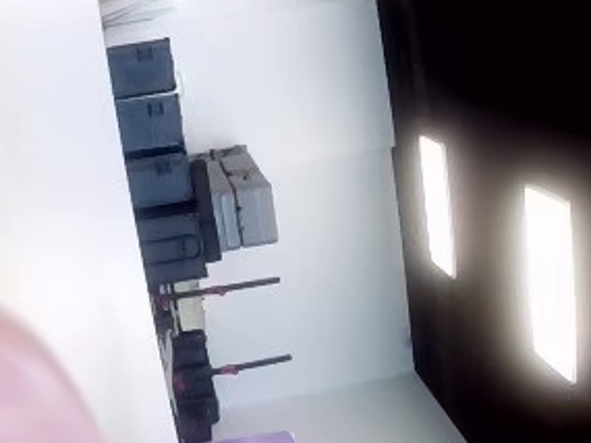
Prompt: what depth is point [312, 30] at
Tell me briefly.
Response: Approximately 3.43 m.

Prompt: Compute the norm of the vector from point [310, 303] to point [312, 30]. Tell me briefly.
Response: Best guess: 1.13 m.

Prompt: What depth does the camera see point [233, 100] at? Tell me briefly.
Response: 3.48 m or so.

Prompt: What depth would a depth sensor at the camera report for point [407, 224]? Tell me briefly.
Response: The depth is 3.55 m.

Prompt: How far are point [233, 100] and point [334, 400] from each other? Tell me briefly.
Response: Approximately 1.32 m.

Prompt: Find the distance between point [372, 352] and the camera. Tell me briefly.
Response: The depth is 3.68 m.

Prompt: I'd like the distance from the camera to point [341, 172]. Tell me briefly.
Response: Roughly 3.54 m from the viewpoint.

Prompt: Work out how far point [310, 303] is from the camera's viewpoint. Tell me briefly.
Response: The camera is 3.63 m from point [310, 303].

